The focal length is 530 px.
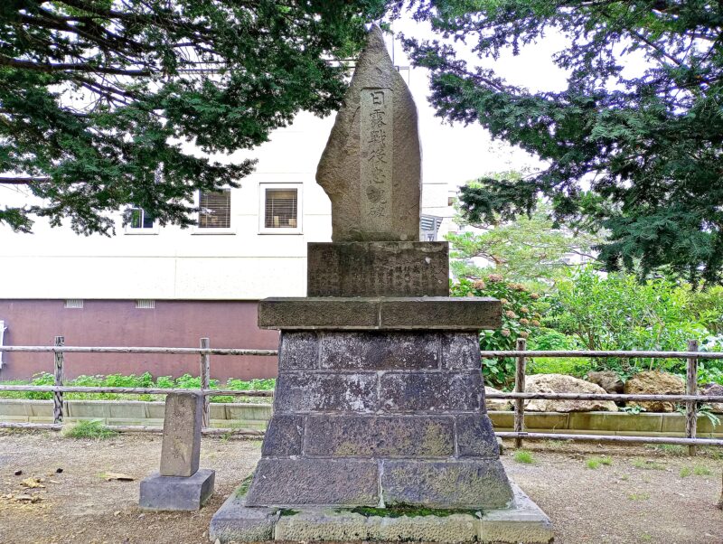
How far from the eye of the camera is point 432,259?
359cm

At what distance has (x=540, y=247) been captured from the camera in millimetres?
15672

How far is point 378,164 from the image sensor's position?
375cm

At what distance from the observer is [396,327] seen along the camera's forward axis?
3229mm

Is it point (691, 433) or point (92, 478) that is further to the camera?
point (691, 433)

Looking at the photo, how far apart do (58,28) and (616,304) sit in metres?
7.80

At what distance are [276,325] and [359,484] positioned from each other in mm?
1080

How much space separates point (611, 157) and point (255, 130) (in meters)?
3.79

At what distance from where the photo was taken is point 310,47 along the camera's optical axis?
5.49 meters

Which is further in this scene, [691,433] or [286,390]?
[691,433]

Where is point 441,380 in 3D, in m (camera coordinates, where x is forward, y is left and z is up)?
(3.28, -0.50, -0.67)

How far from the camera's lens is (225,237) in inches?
412

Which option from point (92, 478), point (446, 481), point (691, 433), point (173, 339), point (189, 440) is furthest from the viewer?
point (173, 339)

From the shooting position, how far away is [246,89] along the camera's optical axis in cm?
525

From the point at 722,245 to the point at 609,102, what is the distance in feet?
6.40

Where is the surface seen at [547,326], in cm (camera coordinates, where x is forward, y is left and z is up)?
(1021, -358, -105)

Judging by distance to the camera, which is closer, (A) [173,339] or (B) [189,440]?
(B) [189,440]

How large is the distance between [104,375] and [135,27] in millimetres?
7383

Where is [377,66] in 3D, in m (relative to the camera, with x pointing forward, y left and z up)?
(3.83, -0.11, 1.48)

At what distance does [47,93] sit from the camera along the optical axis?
5062mm

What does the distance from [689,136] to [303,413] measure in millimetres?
4562

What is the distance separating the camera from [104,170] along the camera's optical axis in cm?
495

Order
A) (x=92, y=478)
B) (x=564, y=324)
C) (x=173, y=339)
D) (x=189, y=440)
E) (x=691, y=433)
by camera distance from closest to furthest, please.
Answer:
(x=189, y=440) → (x=92, y=478) → (x=691, y=433) → (x=564, y=324) → (x=173, y=339)
